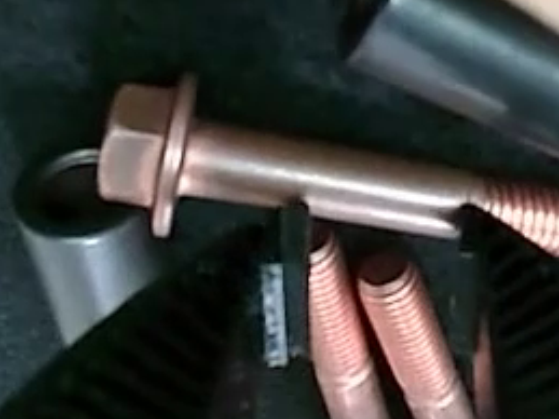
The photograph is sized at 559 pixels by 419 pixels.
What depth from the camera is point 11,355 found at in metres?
0.193

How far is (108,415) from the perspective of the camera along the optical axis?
98 mm

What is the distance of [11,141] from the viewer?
14.6 cm

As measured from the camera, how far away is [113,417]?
9.7 cm

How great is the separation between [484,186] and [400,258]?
20mm

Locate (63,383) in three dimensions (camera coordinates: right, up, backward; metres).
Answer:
(-0.021, -0.017, -0.101)

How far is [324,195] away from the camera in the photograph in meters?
0.125

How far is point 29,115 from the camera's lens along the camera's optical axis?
5.55 inches

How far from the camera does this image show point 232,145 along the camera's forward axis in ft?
0.406

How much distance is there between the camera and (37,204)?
0.461ft

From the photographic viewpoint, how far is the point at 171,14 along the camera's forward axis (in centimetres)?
11.9

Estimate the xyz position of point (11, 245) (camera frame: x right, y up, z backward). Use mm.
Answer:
(-43, -5, -166)

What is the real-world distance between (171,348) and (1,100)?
53mm

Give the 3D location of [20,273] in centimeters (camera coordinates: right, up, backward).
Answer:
(-4.3, -1.0, -17.1)

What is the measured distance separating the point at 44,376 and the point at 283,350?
3.2 cm
